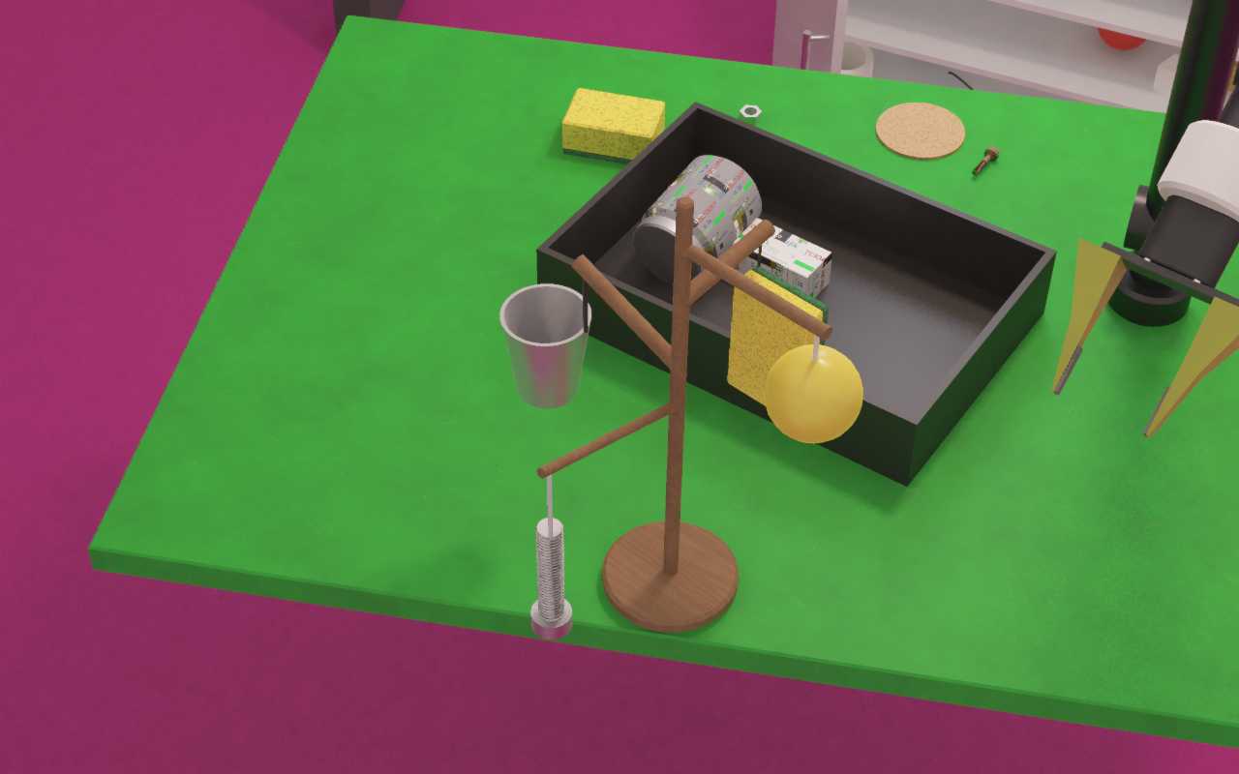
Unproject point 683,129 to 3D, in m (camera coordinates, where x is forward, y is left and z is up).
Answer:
(1.991, -0.061, 0.245)

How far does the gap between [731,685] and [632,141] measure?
2.545 ft

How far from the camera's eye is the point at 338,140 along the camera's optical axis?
2078 millimetres

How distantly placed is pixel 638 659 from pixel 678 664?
0.048m

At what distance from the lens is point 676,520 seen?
1.622 meters

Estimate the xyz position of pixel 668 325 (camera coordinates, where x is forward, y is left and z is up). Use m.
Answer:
(1.810, -0.042, 0.053)

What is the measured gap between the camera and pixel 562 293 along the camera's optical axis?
1607 mm

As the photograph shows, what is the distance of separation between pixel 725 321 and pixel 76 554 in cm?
112.1

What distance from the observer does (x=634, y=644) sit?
165.6 cm

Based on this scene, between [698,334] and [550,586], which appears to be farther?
[698,334]

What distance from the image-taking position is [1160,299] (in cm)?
187.3

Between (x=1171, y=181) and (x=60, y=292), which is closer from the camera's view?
(x=1171, y=181)

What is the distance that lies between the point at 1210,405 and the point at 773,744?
2.679 ft

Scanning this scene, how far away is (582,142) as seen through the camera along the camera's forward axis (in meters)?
2.049

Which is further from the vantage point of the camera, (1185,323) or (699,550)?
(1185,323)

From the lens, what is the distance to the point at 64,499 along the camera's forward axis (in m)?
2.716

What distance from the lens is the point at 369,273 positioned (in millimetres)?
1939
